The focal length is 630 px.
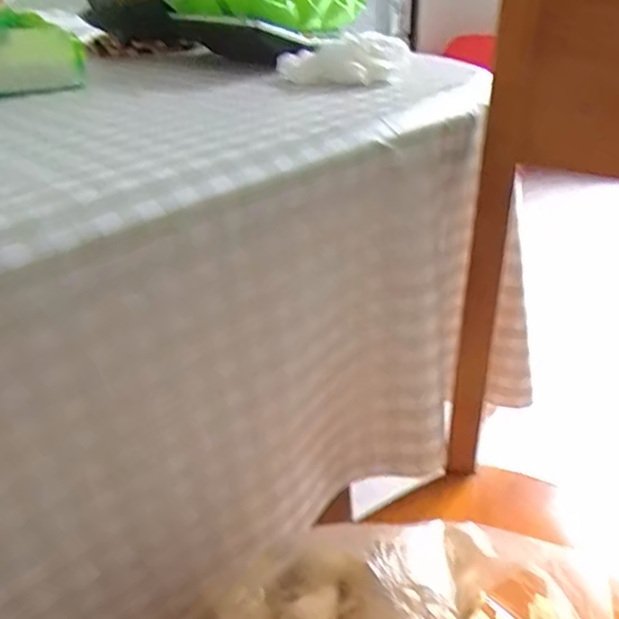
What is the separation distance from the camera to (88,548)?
35.4 cm

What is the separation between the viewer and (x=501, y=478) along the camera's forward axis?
559mm

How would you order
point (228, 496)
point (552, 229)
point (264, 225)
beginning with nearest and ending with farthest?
point (264, 225), point (228, 496), point (552, 229)

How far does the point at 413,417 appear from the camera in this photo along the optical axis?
0.506 metres

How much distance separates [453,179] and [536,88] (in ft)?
0.289

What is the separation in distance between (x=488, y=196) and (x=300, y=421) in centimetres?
22.2

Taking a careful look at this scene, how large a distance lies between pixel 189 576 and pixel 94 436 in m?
0.141

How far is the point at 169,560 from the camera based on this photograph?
1.298 ft

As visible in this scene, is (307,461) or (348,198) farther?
(307,461)

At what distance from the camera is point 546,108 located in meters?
0.464

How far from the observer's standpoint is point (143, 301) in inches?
12.80

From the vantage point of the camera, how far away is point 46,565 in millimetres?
342

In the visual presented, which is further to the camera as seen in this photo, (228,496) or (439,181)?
(439,181)

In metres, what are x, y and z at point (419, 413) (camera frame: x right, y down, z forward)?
(0.088, 0.083, 0.504)

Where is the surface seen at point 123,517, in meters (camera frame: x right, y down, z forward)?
(-0.106, 0.119, 0.361)

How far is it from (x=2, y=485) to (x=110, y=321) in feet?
0.307

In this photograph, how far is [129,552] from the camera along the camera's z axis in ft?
1.226

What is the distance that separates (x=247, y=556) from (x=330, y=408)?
11.9 cm

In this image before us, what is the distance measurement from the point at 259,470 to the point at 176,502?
0.061 meters

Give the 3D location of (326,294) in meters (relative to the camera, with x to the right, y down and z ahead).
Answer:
(0.011, -0.010, 0.413)

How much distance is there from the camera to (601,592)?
344mm

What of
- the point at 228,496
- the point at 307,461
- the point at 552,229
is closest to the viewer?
the point at 228,496

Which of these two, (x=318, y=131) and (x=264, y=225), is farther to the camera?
(x=318, y=131)
